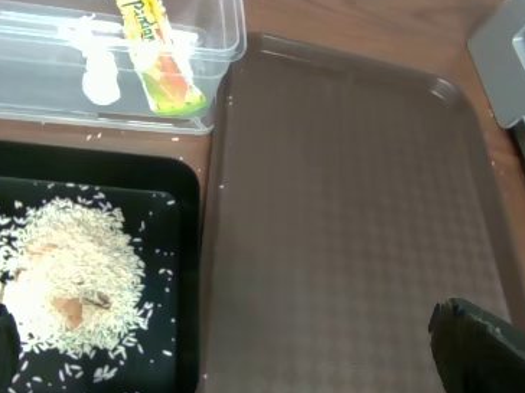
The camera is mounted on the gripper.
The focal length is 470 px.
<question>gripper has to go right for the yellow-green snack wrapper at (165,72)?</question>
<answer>No.</answer>
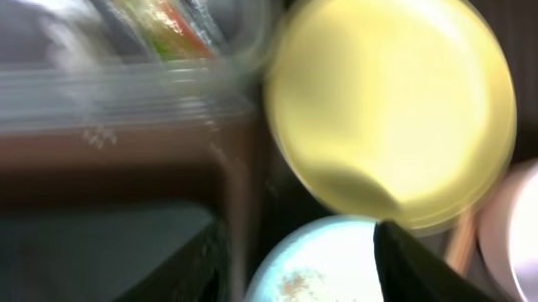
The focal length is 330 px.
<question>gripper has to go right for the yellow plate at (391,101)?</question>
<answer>Yes.</answer>
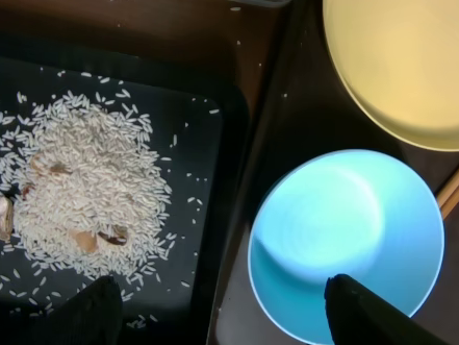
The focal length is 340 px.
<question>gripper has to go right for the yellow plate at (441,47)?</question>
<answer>Yes.</answer>
